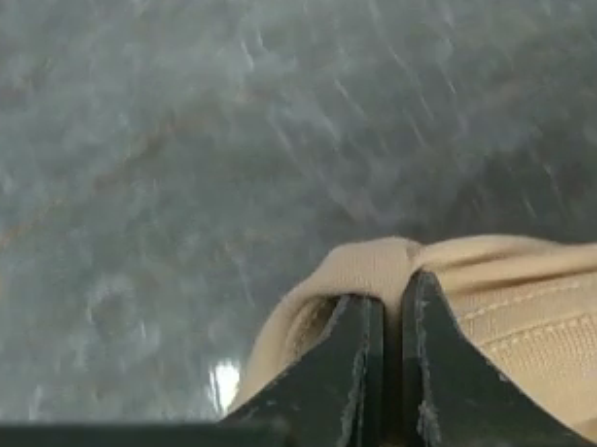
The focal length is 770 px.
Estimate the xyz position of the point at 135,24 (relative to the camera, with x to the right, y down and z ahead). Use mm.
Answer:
(-75, -93, 365)

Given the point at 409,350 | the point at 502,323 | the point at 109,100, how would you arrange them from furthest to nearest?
the point at 109,100, the point at 502,323, the point at 409,350

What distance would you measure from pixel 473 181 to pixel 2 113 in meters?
0.219

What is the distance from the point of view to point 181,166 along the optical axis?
359 millimetres

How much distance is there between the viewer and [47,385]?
360 mm

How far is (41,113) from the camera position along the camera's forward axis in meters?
0.367

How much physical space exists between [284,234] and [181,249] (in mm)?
47

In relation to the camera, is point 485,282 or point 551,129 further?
point 551,129

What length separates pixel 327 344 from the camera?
0.105m

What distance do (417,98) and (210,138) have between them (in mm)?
97

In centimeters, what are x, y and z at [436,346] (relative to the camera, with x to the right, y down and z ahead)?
(1.8, 1.6, 10.1)

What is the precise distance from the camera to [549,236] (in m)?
0.341

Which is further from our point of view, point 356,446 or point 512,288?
point 512,288

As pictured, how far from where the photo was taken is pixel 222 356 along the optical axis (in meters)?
0.353

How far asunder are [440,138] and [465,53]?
4.3cm

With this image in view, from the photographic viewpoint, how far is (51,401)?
35.9 cm

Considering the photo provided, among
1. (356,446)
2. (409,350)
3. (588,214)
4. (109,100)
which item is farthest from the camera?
(109,100)

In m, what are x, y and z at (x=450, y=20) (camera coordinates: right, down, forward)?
(0.071, -0.096, 0.351)

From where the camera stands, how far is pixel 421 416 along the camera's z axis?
82 millimetres

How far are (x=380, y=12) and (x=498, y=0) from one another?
0.186 ft

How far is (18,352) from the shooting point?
362 mm

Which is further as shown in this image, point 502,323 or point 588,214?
point 588,214

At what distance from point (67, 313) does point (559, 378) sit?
25.9 cm
